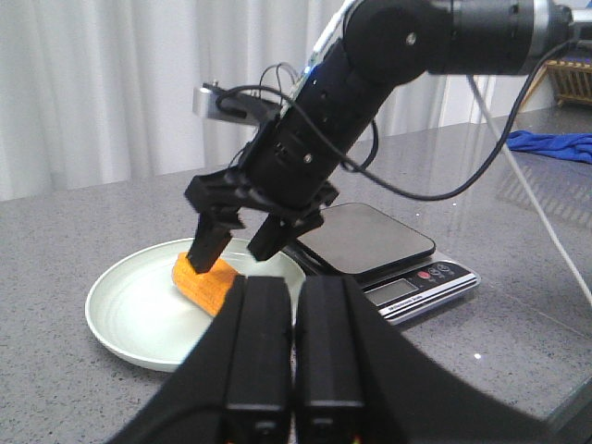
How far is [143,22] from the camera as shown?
701 millimetres

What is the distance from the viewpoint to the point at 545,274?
519 millimetres

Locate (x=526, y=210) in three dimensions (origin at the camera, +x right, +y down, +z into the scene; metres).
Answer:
(0.346, 0.013, 0.688)

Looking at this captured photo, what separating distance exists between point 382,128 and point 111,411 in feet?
2.956

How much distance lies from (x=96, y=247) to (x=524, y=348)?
468 mm

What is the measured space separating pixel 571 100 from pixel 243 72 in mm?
1103

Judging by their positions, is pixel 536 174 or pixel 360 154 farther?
pixel 360 154

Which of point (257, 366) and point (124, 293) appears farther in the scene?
point (124, 293)

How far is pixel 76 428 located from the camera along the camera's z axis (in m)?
0.312

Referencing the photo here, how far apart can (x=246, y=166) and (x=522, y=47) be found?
20.9 centimetres

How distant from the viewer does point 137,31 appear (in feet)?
2.317

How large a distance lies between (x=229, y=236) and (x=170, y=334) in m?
0.104

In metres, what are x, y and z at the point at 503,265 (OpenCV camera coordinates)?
(0.242, 0.075, 0.534)

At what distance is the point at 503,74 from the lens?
1.054 ft

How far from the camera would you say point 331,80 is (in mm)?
312

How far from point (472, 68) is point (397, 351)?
282 mm

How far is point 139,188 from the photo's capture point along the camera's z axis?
72.7cm

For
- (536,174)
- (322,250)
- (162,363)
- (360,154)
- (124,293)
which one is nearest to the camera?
(162,363)

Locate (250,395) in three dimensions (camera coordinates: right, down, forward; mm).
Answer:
(-8, 32, 74)

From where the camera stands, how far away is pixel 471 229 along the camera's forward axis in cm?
62.1

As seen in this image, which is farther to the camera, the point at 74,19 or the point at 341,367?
the point at 74,19

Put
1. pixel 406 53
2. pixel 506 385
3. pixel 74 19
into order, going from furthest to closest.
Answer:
pixel 74 19 > pixel 506 385 > pixel 406 53

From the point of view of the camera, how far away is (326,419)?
76 mm
